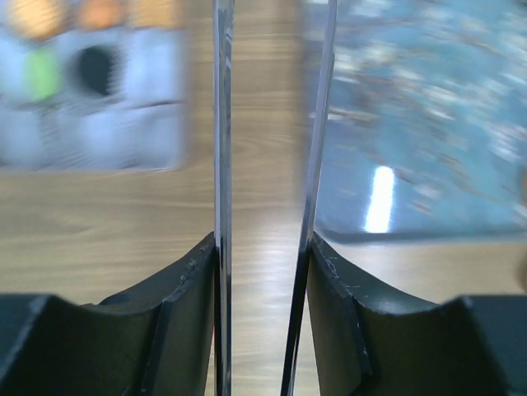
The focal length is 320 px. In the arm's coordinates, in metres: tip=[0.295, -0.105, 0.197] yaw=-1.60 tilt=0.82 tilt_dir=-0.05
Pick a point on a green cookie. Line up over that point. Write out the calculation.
Green cookie: at (43, 80)
Going straight down, the gripper lands at: (259, 206)
Offset right in the image ≈ -0.196 m
Offset up in the image ≈ 0.118 m
Image right, in the arm's axes = (cos(yaw), sin(yaw)) = (cos(-1.60), sin(-1.60)) = (-0.029, -1.000)
Image up, in the arm's axes = (-sin(yaw), cos(yaw)) = (1.000, -0.029)
Move = offset right · image right + offset up · image up = -0.196 · (-0.029, -1.000) + 0.118 · (1.000, -0.029) = (0.124, 0.193) m
New position = tip + move = (0.295, -0.105) + (0.124, 0.193) = (0.419, 0.088) m
Length of the move = √(0.124² + 0.193²) = 0.229 m
Already lined up (within 0.02 m)? 0.229 ≥ 0.02, so no
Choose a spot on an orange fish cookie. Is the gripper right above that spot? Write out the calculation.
Orange fish cookie: at (97, 14)
Going straight down, the gripper lands at: (259, 206)
Offset right in the image ≈ -0.146 m
Offset up in the image ≈ 0.179 m
Image right, in the arm's axes = (cos(yaw), sin(yaw)) = (cos(-1.60), sin(-1.60)) = (-0.029, -1.000)
Image up, in the arm's axes = (-sin(yaw), cos(yaw)) = (1.000, -0.029)
Move = offset right · image right + offset up · image up = -0.146 · (-0.029, -1.000) + 0.179 · (1.000, -0.029) = (0.183, 0.141) m
New position = tip + move = (0.295, -0.105) + (0.183, 0.141) = (0.478, 0.036) m
Length of the move = √(0.183² + 0.141²) = 0.231 m
Lined up (within 0.02 m)? 0.231 ≥ 0.02, so no
